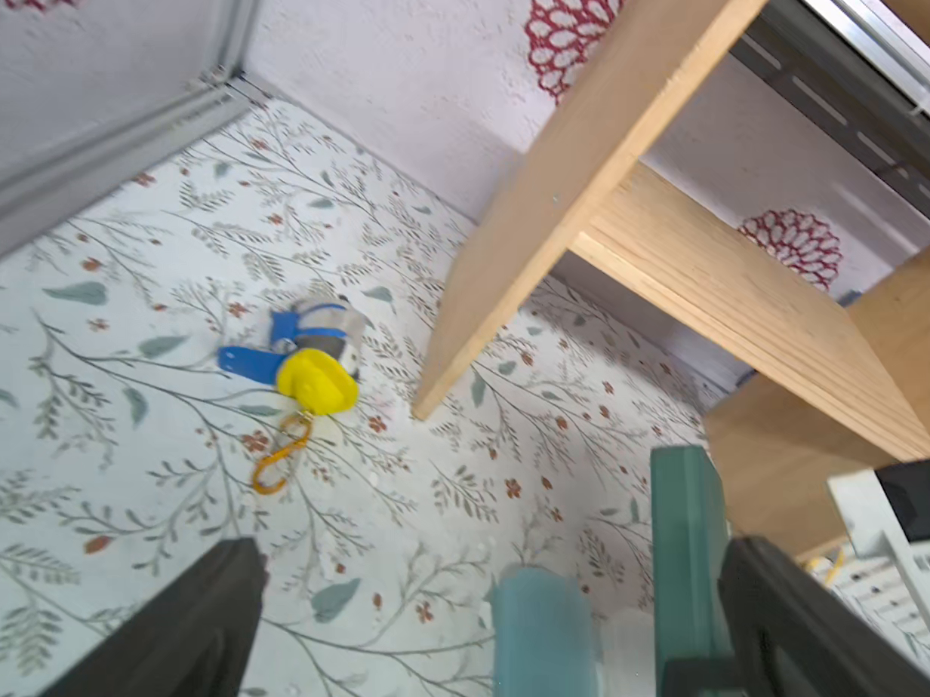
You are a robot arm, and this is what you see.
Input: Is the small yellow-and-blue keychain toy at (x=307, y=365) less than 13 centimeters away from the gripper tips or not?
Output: Nope.
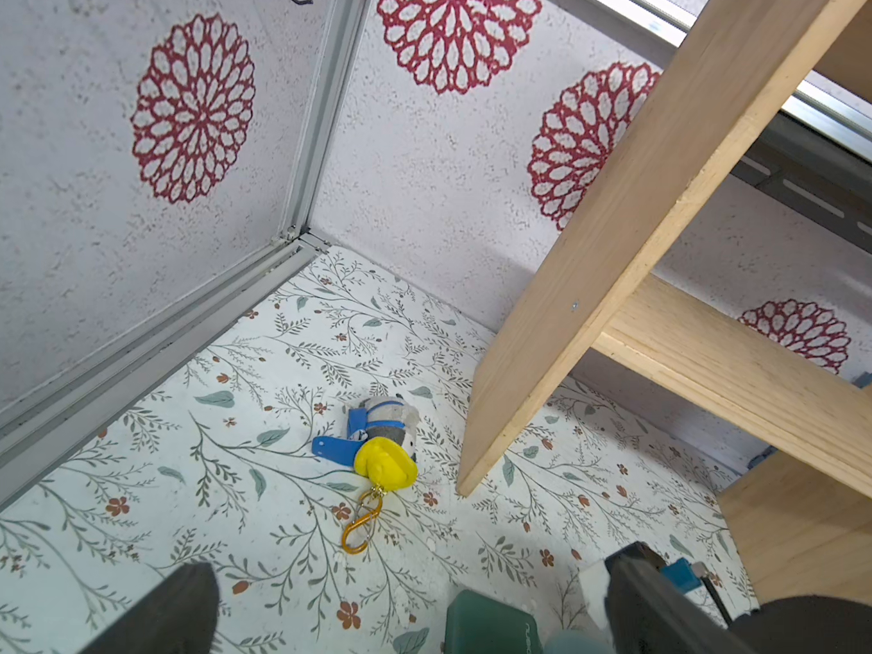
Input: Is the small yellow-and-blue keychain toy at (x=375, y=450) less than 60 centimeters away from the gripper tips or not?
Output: Yep.
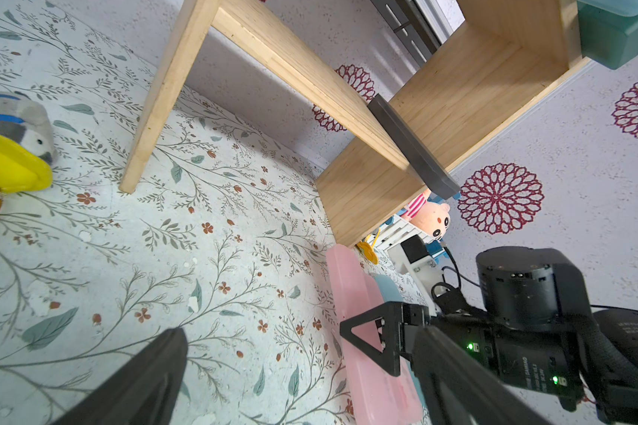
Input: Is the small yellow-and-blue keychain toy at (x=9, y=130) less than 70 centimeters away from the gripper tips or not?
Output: Yep.
